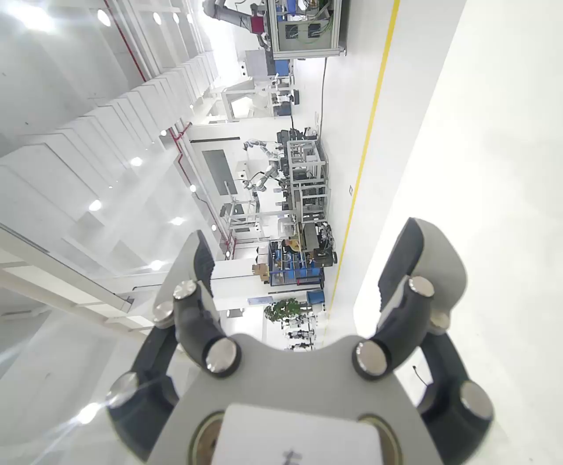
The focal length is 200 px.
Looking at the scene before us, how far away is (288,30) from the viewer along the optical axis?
231.5cm

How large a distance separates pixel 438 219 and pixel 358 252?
254.6 cm

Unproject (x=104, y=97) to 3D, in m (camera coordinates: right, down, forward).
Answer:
(-4.118, -2.539, 4.176)

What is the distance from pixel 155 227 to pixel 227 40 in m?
5.759

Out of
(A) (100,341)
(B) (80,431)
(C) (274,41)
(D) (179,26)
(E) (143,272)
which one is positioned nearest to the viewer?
(C) (274,41)

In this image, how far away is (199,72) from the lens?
5.681 metres

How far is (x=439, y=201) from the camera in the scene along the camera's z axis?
29.9 cm

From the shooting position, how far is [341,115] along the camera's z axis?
2874mm

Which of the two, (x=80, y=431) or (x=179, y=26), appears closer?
(x=80, y=431)

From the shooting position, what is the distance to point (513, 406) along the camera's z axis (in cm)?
21.2

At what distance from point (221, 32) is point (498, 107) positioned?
7934 mm

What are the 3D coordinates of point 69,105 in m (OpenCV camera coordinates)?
(-4.183, -2.041, 3.564)

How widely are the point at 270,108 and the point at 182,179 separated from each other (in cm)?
350.6

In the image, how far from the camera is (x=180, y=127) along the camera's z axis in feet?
19.366

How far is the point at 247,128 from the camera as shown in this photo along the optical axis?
614.9 centimetres

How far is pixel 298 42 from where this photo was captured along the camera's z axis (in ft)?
7.780

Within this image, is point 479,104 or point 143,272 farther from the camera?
point 143,272

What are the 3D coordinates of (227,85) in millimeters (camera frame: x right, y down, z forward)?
(-2317, -4331, 6419)

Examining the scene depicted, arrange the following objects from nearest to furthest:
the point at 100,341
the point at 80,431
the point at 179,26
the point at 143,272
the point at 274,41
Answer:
the point at 274,41, the point at 80,431, the point at 100,341, the point at 143,272, the point at 179,26

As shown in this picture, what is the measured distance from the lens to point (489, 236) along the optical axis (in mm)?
227

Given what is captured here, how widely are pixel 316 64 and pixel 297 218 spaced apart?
123.46 inches

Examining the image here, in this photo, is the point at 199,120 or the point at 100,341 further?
the point at 199,120

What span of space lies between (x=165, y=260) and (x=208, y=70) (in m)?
5.808
